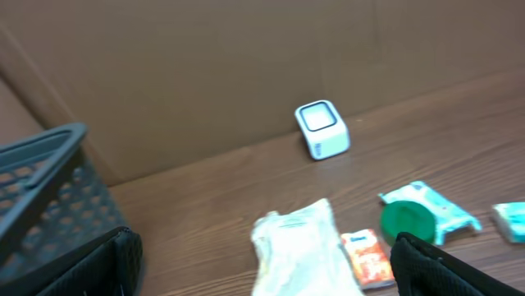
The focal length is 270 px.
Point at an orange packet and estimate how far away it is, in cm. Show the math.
Position in the image: (371, 262)
Edge pixels: (352, 265), (384, 253)
Apparent size = √((384 − 352)² + (265 − 253)²) = 34 px
Actual size ≈ 4.8 cm
Depth = focal length × actual size / apparent size = 270 × 4.8 / 34 = 38.1 cm
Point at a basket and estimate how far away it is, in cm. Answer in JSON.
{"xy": [59, 210], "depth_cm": 31.8}
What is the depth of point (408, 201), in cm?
36.1
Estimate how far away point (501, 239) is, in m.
0.37
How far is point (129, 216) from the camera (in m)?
0.64
